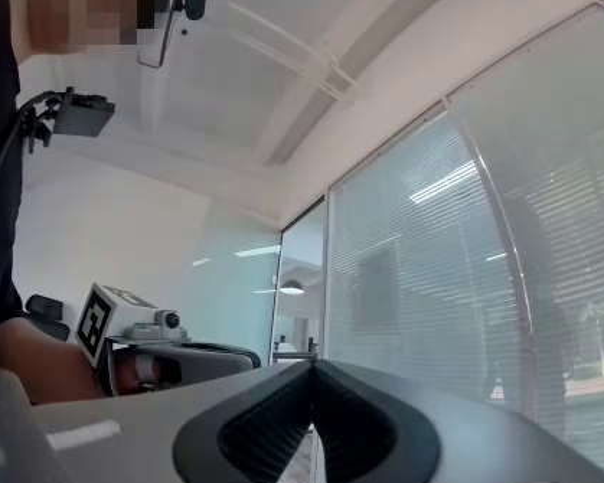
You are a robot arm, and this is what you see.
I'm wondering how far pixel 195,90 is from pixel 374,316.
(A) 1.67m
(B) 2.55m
B
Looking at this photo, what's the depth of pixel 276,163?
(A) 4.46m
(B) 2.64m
B
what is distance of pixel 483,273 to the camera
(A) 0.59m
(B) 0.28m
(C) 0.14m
A
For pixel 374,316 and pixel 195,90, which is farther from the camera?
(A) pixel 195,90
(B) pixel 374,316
A
